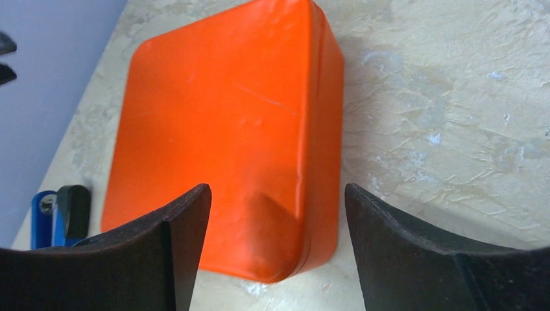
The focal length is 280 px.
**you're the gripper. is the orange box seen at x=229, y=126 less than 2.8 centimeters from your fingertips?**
No

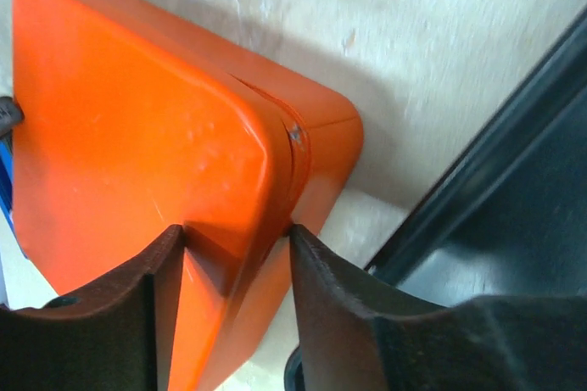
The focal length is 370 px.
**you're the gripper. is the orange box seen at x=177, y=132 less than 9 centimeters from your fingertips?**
Yes

